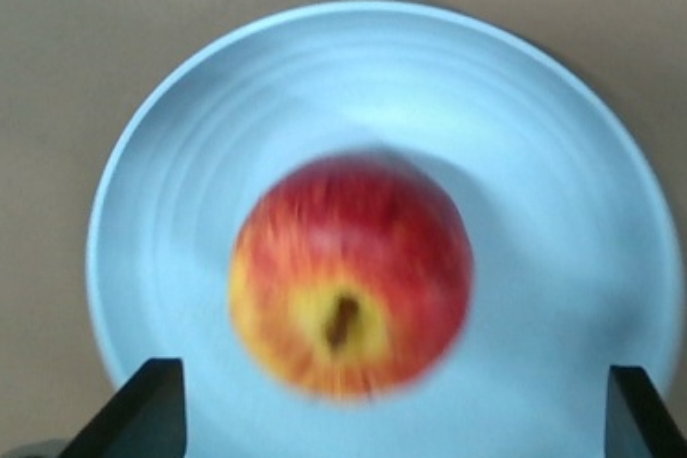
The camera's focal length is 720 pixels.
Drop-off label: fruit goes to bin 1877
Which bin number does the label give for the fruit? The label says the fruit goes to bin 1877.
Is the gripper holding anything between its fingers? No, nothing is gripped
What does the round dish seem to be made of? Probably plastic
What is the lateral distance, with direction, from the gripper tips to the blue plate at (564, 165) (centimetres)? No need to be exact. right: 5 cm
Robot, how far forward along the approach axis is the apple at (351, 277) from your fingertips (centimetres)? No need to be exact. 4 cm
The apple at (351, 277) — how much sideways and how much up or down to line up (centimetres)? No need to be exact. left: 1 cm / up: 2 cm
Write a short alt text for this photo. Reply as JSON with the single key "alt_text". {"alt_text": "A red and yellow apple on a light blue plate, seen from above between two dark gripper fingers"}
